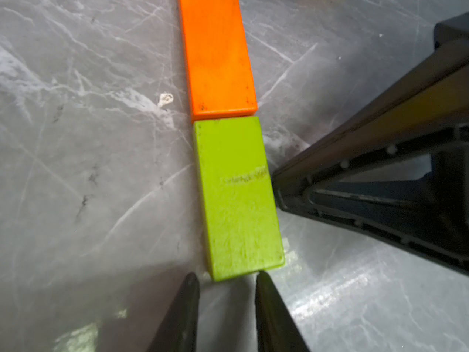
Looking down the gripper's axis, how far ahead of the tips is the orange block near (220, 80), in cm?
around 4.7 cm

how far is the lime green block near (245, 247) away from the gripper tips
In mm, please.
around 15 mm

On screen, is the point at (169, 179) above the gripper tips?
yes

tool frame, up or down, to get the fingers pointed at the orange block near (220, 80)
up

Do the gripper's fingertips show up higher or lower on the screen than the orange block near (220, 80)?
lower

